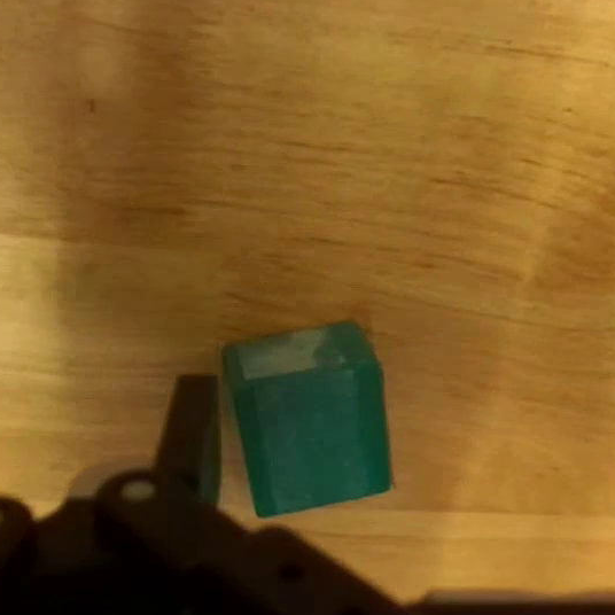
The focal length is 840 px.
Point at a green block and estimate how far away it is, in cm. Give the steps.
Location: (303, 378)
Edge pixels: (294, 331), (329, 502)
Size in the image = √((329 − 294)² + (502 − 331)²) = 175 px
Real size ≈ 4.6 cm
Depth = focal length × real size ÷ size in the image = 840 × 4.6 ÷ 175 = 22.1 cm
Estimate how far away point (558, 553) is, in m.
0.282
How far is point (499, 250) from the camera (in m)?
0.232
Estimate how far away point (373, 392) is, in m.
0.211
